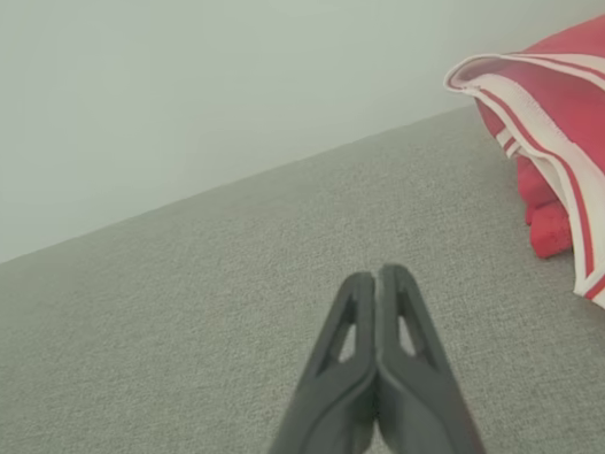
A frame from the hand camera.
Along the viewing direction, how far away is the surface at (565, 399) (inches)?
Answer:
It's roughly 8.2in from the lens.
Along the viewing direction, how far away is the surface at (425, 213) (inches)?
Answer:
It's roughly 13.7in from the lens.
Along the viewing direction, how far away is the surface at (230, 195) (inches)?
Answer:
It's roughly 21.2in from the lens.
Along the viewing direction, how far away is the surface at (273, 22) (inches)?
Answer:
It's roughly 26.1in from the lens.
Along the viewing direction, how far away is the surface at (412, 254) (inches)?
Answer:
It's roughly 12.5in from the lens.
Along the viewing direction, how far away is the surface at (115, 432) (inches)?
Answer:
It's roughly 12.2in from the lens.
